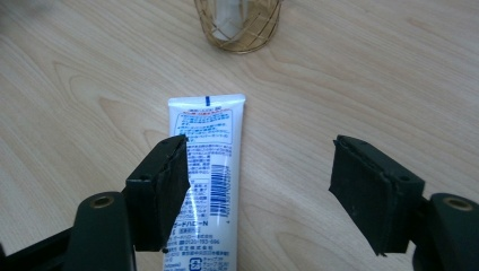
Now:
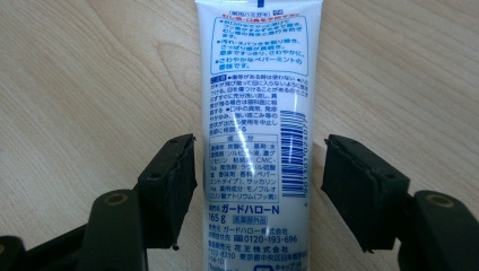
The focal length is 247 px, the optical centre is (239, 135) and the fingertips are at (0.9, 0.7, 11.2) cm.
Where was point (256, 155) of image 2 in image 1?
[195, 191]
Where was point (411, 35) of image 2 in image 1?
[303, 116]
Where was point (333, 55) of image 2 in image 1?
[255, 131]
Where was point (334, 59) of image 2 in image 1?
[256, 133]
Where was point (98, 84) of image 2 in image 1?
[103, 158]
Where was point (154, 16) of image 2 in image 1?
[143, 114]
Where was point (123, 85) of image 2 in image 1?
[120, 158]
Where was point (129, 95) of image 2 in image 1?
[123, 164]
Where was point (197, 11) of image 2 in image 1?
[168, 111]
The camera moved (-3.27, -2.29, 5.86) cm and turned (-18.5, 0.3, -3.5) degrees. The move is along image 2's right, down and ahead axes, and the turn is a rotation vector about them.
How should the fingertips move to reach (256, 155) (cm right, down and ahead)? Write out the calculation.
Same point in image 1: (195, 191)
Lens distortion: small
With the camera's turn undone = (195, 191) rotated by (18.5, -0.3, 3.5) degrees = (194, 108)
Disparity in x = 194 - 256 = -62 px
Pixels from centre = 194 - 239 = -45 px
Depth = (focal length * move right - pixels from centre * move ahead) / disparity = (247 * (-3.27) - (-45) * 5.86) / (-62) = (-807.69 - (-263.7)) / (-62) = -543.99 / (-62) = 8.8 cm
Right of the camera = (x - centre x) * depth / focal length = (256 - 239) * 8.8 / 247 = 0.6 cm
Down from the camera = (y - centre y) * depth / focal length = (155 - 135) * 8.8 / 247 = 0.7 cm
Offset = (right, down, depth) - fingertips = (0.6, 0.7, 8.8) - (0.9, 0.7, 11.2) = (-0.3, 0.0, -2.4) cm
Between the fingers? yes
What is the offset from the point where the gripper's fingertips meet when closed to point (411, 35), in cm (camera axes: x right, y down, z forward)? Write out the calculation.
Same point in image 1: (303, 116)
Lens distortion: small
With the camera's turn undone = (303, 116) rotated by (18.5, -0.3, 3.5) degrees = (310, 35)
Disparity in x = 310 - 411 = -101 px
Pixels from centre = 310 - 239 = 71 px
Depth = (focal length * move right - pixels from centre * move ahead) / disparity = (247 * (-3.27) - 71 * 5.86) / (-101) = (-807.69 - 416.06) / (-101) = -1223.75 / (-101) = 12.1 cm
Right of the camera ~ 8.6 cm
Down from the camera ~ -5.0 cm
Offset = (right, down, depth) - fingertips = (8.6, -5.0, 12.1) - (0.9, 0.7, 11.2) = (7.7, -5.7, 0.9) cm
Between the fingers? no
